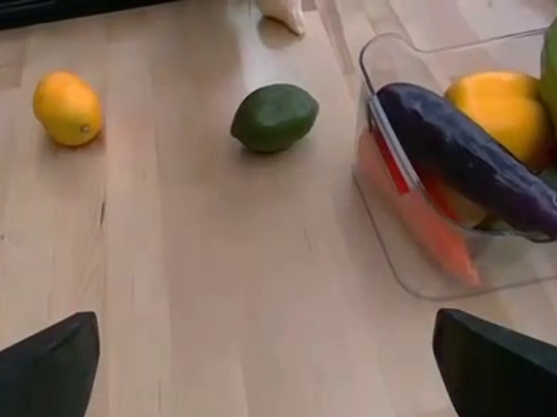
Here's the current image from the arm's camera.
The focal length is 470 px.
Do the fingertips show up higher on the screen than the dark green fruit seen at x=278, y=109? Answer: no
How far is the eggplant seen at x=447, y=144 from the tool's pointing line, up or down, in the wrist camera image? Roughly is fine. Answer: up by 2cm
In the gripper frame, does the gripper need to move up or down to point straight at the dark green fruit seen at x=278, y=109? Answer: up
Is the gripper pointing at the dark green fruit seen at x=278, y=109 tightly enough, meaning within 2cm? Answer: no
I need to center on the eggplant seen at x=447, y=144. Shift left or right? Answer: right
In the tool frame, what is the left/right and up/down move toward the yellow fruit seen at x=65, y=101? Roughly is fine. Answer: left by 14cm, then up by 4cm
